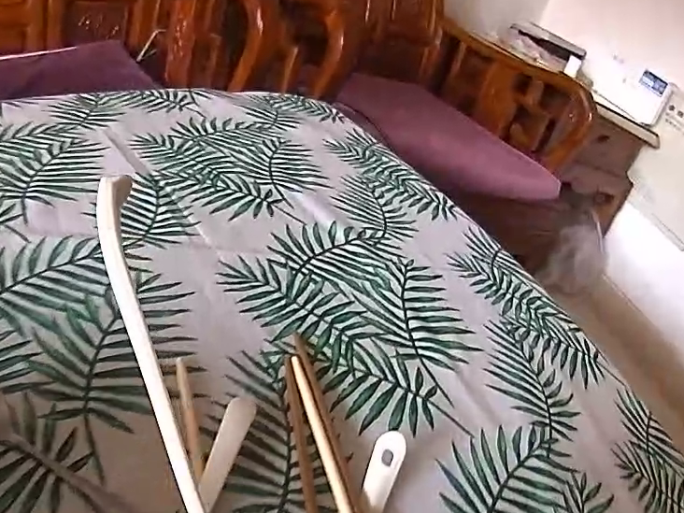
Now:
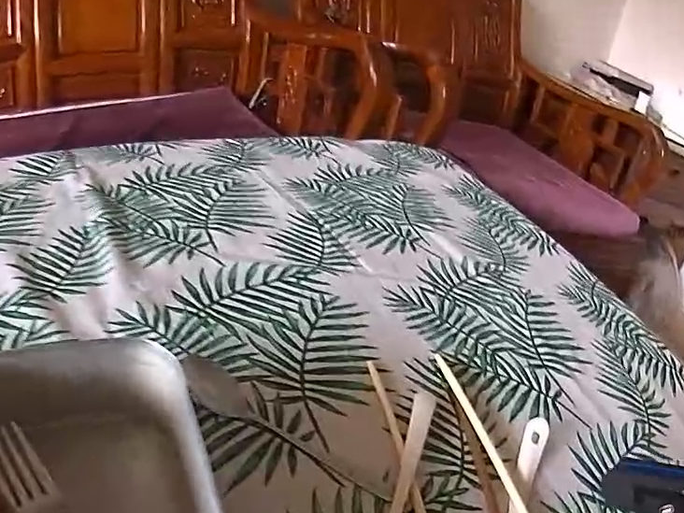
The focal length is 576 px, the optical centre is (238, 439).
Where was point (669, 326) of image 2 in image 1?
[590, 295]
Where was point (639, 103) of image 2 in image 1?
[569, 67]
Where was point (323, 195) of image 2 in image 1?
[174, 153]
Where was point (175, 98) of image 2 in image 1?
[60, 53]
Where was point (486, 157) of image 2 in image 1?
[391, 112]
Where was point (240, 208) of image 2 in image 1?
[69, 172]
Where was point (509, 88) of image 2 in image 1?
[428, 44]
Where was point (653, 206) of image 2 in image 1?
[578, 171]
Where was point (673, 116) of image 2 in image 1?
[605, 81]
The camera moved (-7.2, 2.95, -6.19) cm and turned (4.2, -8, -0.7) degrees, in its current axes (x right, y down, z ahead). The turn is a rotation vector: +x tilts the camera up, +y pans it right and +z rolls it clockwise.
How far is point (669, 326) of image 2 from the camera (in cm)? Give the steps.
In image 1: (590, 295)
Lens distortion: too large to triangulate
Depth ≈ 145.2 cm
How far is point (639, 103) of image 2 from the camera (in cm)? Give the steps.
In image 1: (569, 67)
Lens distortion: too large to triangulate
Depth ≈ 121.3 cm
